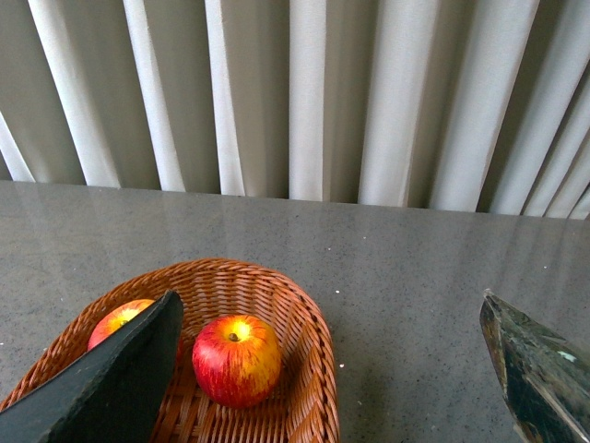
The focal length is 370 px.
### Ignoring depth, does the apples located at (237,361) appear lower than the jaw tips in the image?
Yes

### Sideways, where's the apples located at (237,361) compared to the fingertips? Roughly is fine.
5 cm to the left

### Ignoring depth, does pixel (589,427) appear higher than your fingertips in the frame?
No

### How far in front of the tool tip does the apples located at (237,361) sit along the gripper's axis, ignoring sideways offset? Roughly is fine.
About 12 cm

